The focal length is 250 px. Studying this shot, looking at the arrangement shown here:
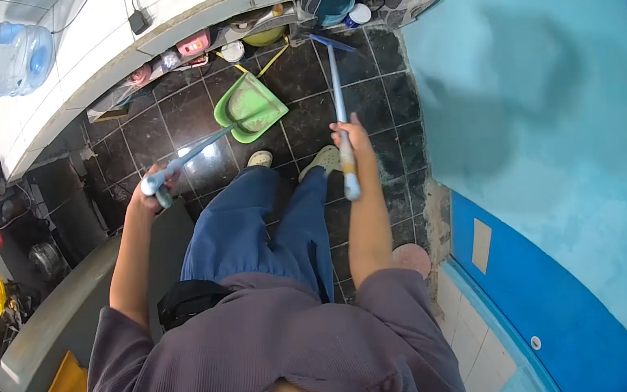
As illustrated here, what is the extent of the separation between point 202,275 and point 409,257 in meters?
1.572

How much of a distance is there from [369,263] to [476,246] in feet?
4.041

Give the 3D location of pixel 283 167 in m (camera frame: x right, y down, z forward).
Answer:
(-0.163, -0.154, 1.336)

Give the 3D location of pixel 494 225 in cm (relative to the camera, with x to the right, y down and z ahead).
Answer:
(90.1, 14.8, 99.5)

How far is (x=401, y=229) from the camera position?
1580mm

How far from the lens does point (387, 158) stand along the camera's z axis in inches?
55.19

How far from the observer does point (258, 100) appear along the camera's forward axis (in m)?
1.119

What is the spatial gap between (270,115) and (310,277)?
873 millimetres

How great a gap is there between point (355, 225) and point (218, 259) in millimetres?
281

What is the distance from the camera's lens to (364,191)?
495 millimetres

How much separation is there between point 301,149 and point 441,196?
94.1cm

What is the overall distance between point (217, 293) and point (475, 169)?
1122 millimetres

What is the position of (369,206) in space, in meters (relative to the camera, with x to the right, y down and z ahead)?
(0.108, 0.021, 0.476)

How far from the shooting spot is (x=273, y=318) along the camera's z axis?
267 mm

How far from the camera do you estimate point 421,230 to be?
160.8 centimetres

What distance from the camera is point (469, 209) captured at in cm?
123.7

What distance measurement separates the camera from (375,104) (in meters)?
1.278

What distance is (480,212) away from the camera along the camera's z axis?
44.26 inches
